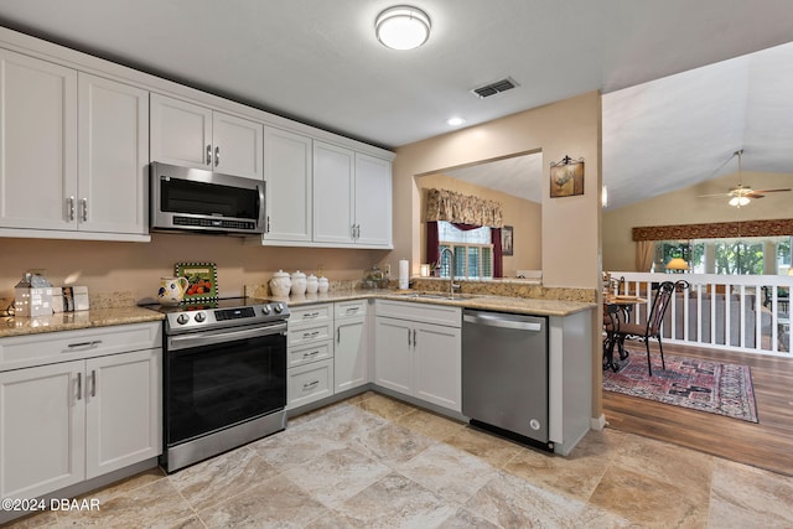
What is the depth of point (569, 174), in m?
2.915
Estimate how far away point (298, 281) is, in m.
3.447
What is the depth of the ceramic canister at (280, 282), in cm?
332.6
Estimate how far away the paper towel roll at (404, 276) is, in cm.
400.4
